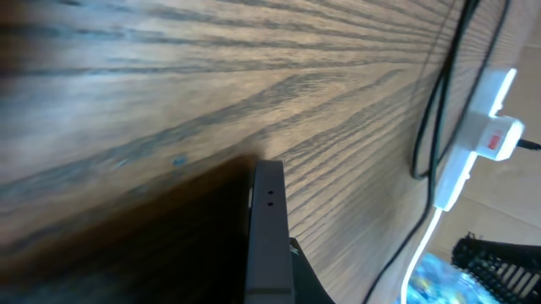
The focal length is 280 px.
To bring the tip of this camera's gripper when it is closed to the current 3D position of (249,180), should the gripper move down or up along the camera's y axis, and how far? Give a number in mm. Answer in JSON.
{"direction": "up", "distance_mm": 25}

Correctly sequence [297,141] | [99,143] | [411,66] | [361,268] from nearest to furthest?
1. [99,143]
2. [297,141]
3. [411,66]
4. [361,268]

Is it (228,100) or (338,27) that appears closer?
(228,100)

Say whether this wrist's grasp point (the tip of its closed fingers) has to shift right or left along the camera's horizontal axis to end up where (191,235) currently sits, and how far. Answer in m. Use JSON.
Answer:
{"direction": "left", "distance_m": 0.021}

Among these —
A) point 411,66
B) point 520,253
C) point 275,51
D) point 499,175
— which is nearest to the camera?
point 275,51

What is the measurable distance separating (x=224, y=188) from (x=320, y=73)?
0.162ft

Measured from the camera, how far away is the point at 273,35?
0.234 ft

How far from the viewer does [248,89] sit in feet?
0.24

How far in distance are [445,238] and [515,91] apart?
1.410ft

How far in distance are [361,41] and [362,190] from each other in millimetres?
94

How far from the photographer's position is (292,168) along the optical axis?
102 millimetres

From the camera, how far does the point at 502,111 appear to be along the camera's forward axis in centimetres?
63.9

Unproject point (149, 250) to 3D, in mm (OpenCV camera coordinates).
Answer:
(-30, 24, 68)

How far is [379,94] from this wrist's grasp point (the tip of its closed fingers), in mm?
91

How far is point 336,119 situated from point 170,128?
0.235ft

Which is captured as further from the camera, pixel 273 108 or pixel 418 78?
pixel 418 78

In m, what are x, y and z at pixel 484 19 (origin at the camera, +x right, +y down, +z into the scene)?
(0.184, -0.115, 0.235)

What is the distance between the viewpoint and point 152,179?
62 mm

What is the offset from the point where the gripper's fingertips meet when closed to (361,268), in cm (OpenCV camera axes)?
(8.3, 7.2, 15.5)

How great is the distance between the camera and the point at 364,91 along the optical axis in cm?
12.1

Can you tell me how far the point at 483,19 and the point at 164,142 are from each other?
286mm

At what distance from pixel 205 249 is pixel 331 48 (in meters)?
0.08

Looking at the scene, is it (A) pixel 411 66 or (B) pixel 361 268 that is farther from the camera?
(B) pixel 361 268

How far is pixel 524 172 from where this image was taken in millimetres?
636

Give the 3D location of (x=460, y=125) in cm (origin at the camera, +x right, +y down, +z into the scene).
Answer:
(24.3, -3.5, 34.9)

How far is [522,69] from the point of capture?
0.60 metres

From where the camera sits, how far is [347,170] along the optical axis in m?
0.14
